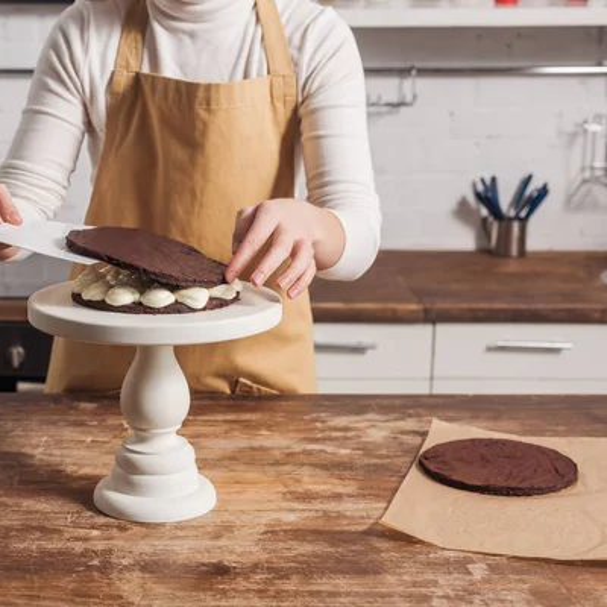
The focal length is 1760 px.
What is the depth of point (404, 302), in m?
3.901
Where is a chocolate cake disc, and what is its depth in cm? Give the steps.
Position in the image: (152, 310)
Opposite edges: (73, 299), (235, 301)
Size in the image = √((235 − 73)² + (301 − 299)²) = 162 px
Real size ≈ 21.9 cm
Depth = focal length × real size / size in the image = 1760 × 21.9 / 162 = 237.9 cm
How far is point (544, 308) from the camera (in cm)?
388.0
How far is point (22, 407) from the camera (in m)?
2.848
